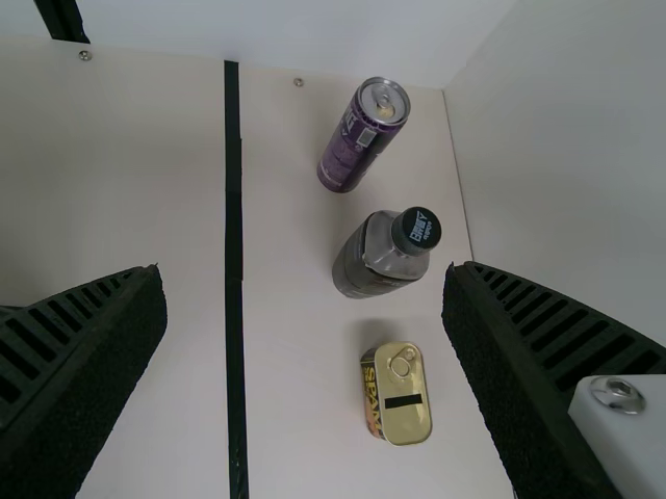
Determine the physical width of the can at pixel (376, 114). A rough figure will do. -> roughly 5 cm
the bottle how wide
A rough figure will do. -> roughly 7 cm
